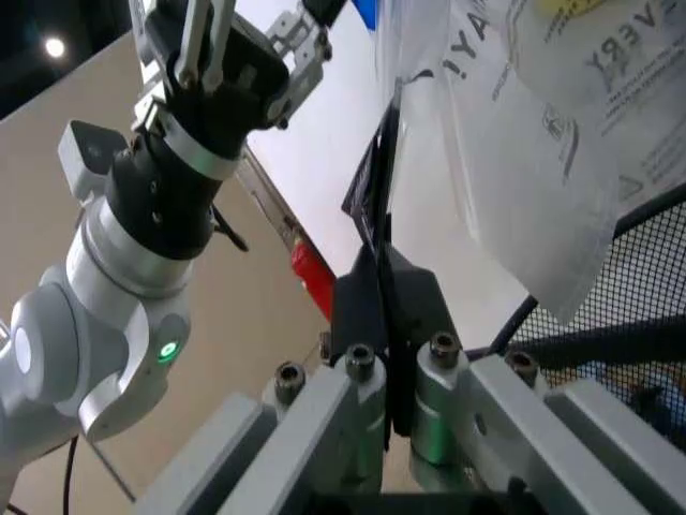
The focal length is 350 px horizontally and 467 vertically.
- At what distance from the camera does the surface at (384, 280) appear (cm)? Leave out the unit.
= 12.0
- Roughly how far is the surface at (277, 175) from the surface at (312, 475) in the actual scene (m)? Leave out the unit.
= 0.886
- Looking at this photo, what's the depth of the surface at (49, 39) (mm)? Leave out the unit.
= 3469
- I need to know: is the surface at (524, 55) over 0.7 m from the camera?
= No
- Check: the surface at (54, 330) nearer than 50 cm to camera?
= Yes
